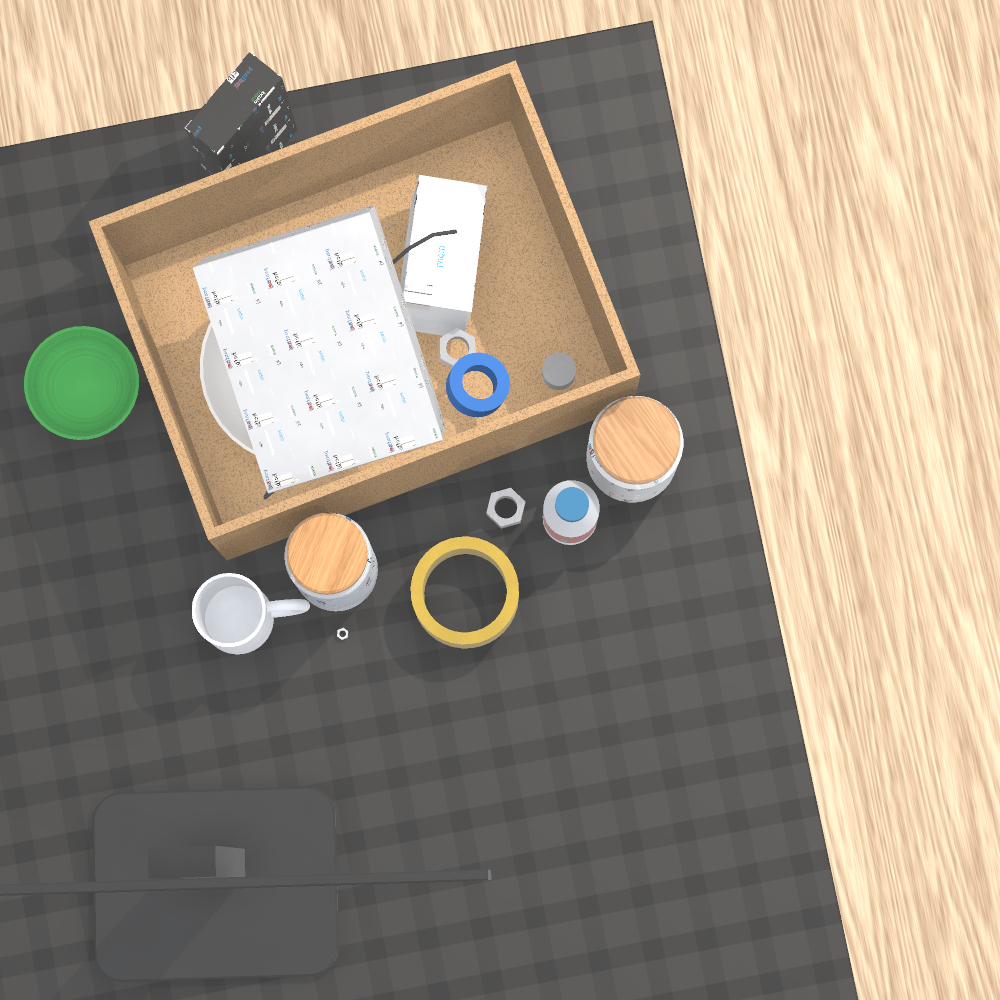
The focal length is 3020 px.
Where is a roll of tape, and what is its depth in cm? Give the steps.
Location: (482, 366)
Edge pixels: (455, 407), (499, 362)
Size in pixels = sqrt((499 - 455)^2 + (407 - 362)^2) = 63 px
Real size: about 5.9 cm
Distance from the camera = focal length * real size / size in pixels = 3020 * 5.9 / 63 = 282.8 cm
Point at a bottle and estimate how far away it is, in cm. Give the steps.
Location: (570, 512)
Edge pixels: (543, 512), (598, 512)
Size in pixels = 598 - 543 = 55 px
Real size: about 4.9 cm
Distance from the camera = focal length * real size / size in pixels = 3020 * 4.9 / 55 = 269.1 cm
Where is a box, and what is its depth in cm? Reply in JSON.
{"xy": [242, 118], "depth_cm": 263.5}
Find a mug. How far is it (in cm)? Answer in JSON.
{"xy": [238, 613], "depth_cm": 276.5}
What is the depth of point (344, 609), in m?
2.756
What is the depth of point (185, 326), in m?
2.800
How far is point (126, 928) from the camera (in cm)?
272.4
